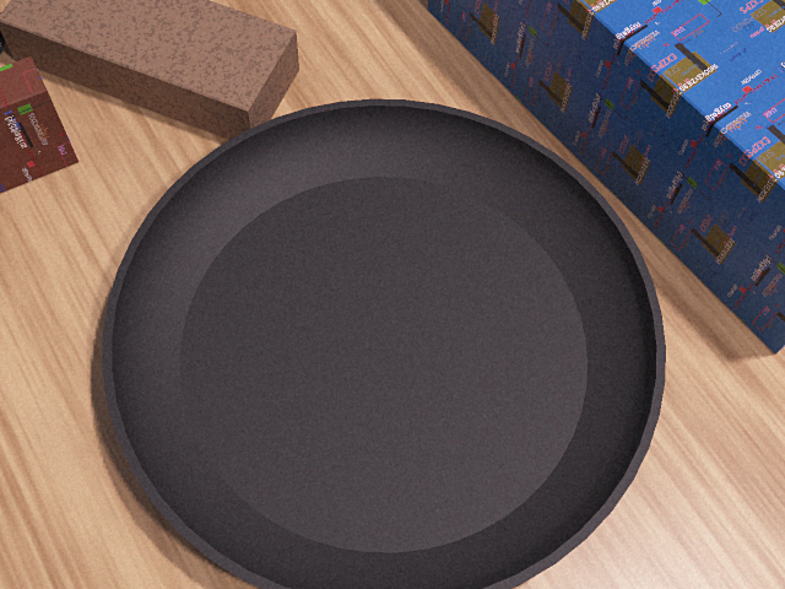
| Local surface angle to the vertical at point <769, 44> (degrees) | 90 |
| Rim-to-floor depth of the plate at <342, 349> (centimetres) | 2.4 |
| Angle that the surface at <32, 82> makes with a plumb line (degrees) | 89 |
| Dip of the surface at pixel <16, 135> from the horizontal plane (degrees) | 90 |
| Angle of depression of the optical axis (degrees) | 63 |
